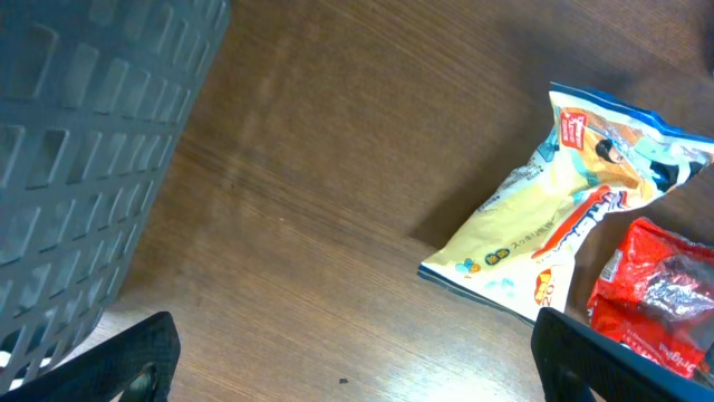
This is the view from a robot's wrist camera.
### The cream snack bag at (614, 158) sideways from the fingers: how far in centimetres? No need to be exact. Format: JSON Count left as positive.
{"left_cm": -17}

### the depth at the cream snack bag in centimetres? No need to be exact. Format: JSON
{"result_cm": 23}

